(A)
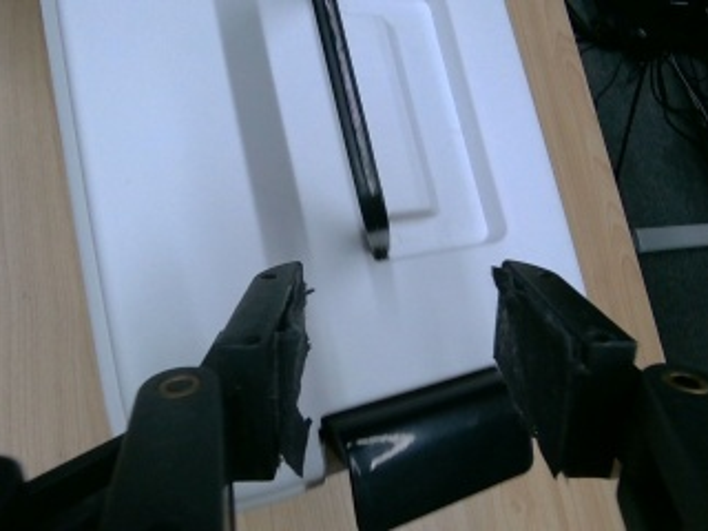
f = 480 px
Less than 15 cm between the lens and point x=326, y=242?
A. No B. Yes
A. No
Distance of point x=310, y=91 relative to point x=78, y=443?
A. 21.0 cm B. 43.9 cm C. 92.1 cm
A. 21.0 cm
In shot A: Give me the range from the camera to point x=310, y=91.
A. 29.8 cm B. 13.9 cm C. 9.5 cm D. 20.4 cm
D. 20.4 cm
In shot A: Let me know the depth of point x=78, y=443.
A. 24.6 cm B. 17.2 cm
A. 24.6 cm
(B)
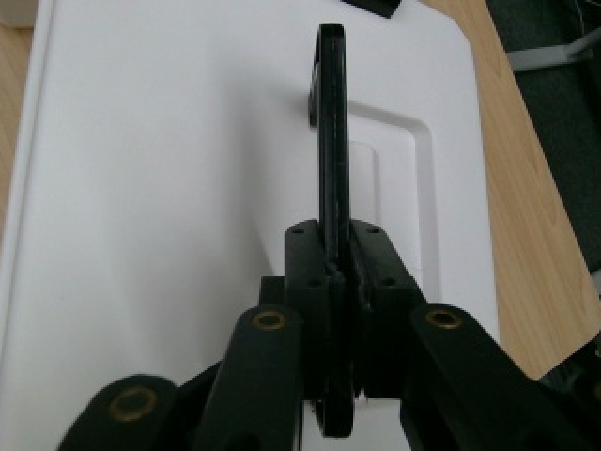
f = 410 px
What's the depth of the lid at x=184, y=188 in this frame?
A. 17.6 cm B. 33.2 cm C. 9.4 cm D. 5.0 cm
A. 17.6 cm
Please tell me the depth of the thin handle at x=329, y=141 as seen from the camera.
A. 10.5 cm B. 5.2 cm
A. 10.5 cm
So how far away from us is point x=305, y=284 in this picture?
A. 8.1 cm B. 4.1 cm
A. 8.1 cm
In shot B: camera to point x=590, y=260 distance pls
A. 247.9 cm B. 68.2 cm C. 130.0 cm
C. 130.0 cm
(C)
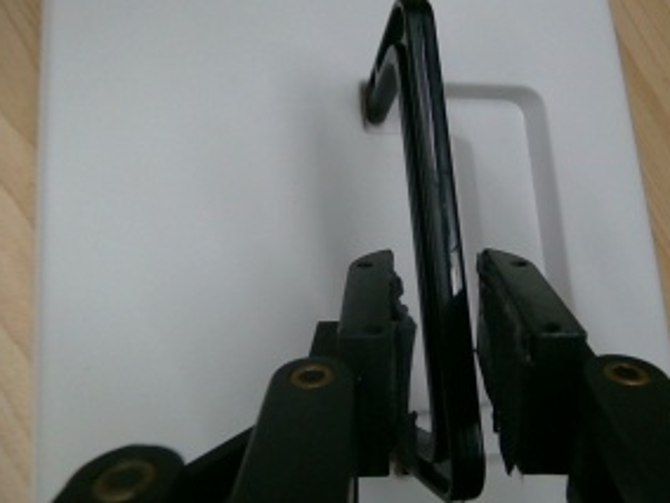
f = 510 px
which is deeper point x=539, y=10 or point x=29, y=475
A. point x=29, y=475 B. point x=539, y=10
B. point x=539, y=10
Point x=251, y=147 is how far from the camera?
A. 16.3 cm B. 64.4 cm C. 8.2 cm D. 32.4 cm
A. 16.3 cm
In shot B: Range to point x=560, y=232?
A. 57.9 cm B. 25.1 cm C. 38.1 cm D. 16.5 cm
C. 38.1 cm
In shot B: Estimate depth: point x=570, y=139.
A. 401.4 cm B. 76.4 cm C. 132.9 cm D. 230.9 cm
C. 132.9 cm
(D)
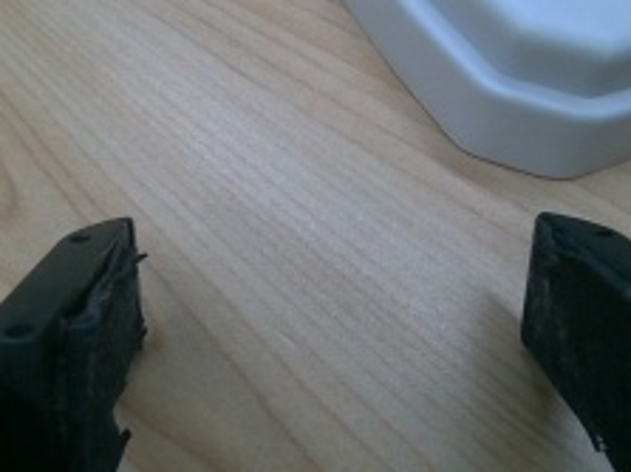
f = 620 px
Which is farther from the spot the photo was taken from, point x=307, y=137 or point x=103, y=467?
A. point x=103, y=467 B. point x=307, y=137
B. point x=307, y=137
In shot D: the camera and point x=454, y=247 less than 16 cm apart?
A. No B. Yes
B. Yes
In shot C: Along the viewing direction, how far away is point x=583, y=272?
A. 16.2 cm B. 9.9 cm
A. 16.2 cm
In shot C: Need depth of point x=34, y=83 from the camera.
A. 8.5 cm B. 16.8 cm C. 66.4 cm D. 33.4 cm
B. 16.8 cm
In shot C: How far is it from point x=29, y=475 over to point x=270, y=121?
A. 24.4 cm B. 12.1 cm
B. 12.1 cm
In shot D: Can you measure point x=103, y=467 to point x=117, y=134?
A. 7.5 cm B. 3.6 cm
A. 7.5 cm
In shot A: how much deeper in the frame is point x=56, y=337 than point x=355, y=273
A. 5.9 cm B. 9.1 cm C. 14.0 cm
A. 5.9 cm
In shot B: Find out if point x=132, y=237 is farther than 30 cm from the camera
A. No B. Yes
A. No
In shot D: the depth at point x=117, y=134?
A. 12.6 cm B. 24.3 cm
A. 12.6 cm
